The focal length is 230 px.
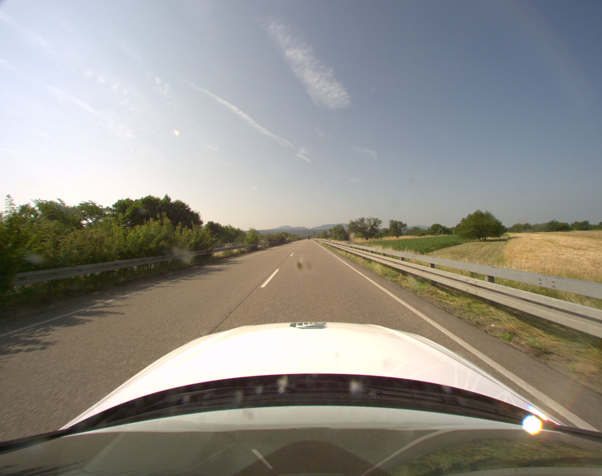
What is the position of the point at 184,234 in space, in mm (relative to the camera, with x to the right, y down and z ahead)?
(-7492, -156, 13983)

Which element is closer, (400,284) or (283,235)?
(400,284)

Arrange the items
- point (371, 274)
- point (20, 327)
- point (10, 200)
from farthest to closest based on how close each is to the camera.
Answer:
point (371, 274) > point (10, 200) > point (20, 327)

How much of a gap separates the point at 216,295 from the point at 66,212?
3249cm

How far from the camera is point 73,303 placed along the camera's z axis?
5664 millimetres

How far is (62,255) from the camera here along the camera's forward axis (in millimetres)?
6534

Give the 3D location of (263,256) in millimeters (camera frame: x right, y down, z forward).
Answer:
(-3495, 1618, 18865)

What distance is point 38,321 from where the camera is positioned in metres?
4.39

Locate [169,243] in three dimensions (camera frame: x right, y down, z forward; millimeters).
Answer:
(-6566, 334, 10881)

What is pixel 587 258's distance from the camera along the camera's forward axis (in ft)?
50.3

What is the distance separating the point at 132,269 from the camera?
29.7 feet

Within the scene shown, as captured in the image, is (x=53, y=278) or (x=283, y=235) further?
(x=283, y=235)

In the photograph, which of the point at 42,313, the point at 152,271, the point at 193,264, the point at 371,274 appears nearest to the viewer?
the point at 42,313

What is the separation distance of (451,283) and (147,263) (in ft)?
36.6

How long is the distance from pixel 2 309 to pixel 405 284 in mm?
10436

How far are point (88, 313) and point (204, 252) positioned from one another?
35.2 feet

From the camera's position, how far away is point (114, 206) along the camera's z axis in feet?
132

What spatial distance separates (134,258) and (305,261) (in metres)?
8.78

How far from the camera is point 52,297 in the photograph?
19.9 feet

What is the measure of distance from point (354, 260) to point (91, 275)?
43.0ft

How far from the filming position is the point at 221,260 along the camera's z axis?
16436 mm

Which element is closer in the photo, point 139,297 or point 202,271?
point 139,297

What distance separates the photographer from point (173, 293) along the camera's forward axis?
6.46 m
